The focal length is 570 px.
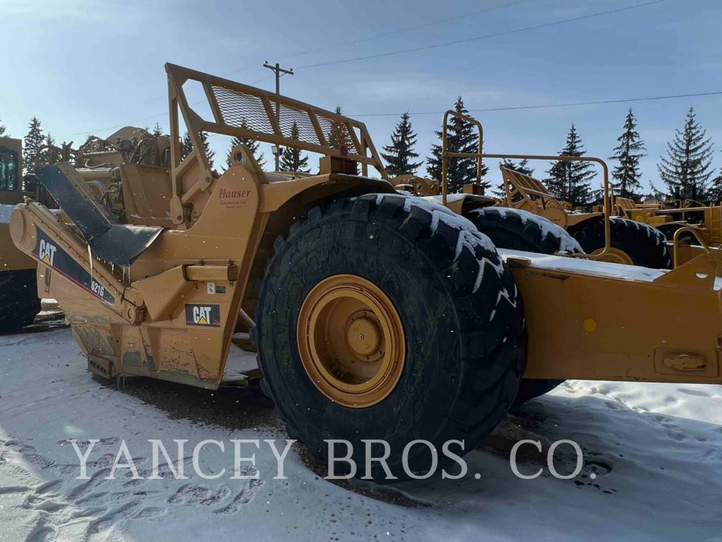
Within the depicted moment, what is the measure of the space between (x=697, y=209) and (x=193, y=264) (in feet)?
35.9

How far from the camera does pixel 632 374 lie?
252cm

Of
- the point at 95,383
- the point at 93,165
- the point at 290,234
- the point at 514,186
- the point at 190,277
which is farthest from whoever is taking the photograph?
the point at 514,186

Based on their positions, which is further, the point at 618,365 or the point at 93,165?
the point at 93,165

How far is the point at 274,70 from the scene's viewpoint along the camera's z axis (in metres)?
27.4

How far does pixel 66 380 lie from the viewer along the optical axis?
464 cm

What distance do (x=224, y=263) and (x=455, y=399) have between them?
1709mm

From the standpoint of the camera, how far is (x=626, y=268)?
3069mm

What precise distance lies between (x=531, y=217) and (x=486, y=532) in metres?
3.16

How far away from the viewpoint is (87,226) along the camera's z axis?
4.30 meters

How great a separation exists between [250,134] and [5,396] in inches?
109

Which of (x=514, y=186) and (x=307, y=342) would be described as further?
(x=514, y=186)

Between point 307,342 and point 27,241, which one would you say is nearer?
point 307,342

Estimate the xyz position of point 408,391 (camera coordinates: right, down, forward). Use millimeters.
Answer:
(207, 538, 2583)

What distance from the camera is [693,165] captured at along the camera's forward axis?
50125 mm

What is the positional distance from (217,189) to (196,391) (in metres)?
1.82

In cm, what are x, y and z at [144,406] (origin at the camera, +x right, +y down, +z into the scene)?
(-157, 99, 405)

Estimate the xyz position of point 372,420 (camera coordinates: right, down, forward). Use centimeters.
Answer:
(5, 70, 270)

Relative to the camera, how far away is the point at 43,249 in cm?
470

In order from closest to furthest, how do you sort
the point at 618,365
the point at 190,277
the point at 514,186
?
the point at 618,365 → the point at 190,277 → the point at 514,186

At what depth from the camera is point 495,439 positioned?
11.6ft

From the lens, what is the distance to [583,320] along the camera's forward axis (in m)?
2.59

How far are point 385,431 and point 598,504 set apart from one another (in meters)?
1.06
